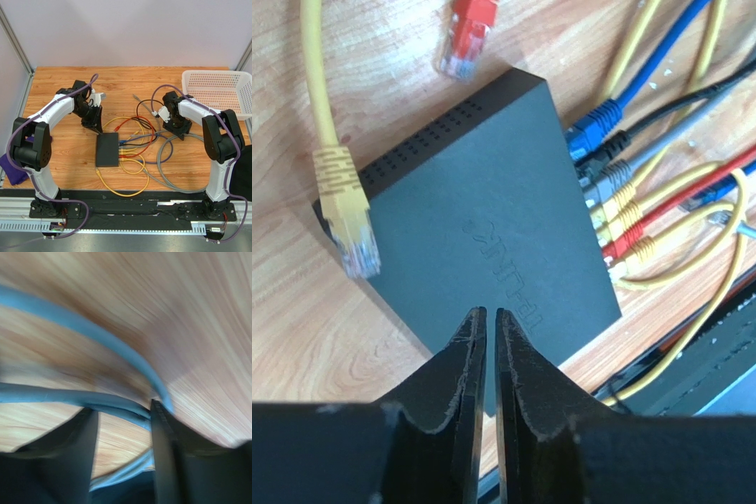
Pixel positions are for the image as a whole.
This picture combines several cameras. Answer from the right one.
<question>2.6 centimetres forward along the gripper axis — would that still leave it short of the switch seen at [479, 226]? (Y/N)</question>
<answer>Y.</answer>
<question>Say whether the arm needs to shift left or right to align with the loose yellow plug seen at [350, 221]. Tell me briefly.</question>
<answer>Confirmed: left.</answer>
<question>Does the extended centerline of the gripper come within 3 centimetres of the loose red plug seen at [468, 43]? (Y/N)</question>
<answer>N.</answer>
